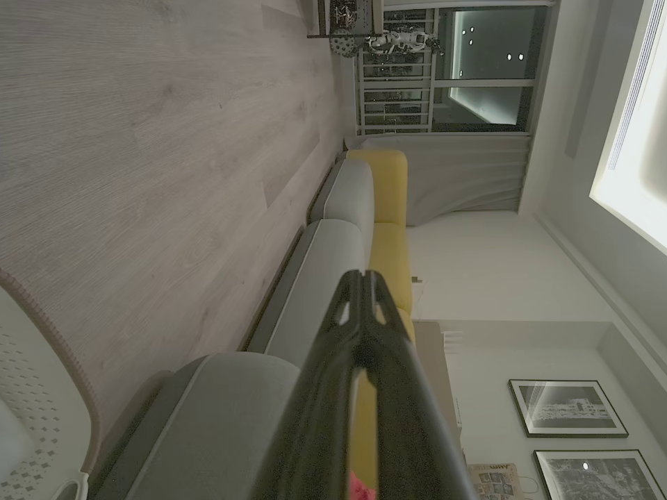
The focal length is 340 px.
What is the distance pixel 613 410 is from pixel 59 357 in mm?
2923

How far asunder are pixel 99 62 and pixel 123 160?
168mm

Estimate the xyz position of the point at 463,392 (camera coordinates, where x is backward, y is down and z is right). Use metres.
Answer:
(-2.294, 0.985, 0.897)

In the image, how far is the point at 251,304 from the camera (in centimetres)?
128.4

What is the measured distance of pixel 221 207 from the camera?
106.4cm

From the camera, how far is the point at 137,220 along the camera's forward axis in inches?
28.29

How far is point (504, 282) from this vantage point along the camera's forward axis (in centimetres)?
284.2

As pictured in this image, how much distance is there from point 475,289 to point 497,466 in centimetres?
136.4

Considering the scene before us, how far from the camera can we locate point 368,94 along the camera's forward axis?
3.696 m

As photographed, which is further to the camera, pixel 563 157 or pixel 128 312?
pixel 563 157

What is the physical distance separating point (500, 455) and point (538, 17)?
4.063 metres

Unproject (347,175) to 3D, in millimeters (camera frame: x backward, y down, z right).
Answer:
(-2504, -553, 104)

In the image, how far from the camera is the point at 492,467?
5.758 ft

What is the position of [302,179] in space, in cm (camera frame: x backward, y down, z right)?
(-200.7, -41.3, -17.9)

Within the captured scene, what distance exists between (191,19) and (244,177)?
1.574 feet

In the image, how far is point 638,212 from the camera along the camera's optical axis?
2.586 metres

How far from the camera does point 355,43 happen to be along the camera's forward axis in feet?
9.257

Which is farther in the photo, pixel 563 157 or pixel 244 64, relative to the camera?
pixel 563 157

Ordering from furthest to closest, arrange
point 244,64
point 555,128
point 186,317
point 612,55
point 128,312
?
point 555,128 > point 612,55 > point 244,64 > point 186,317 > point 128,312

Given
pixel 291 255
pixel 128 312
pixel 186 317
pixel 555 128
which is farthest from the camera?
pixel 555 128

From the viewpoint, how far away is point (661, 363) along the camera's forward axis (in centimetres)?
204.7

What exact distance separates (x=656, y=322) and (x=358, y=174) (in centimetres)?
251.7

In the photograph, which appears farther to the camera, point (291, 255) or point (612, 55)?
point (612, 55)
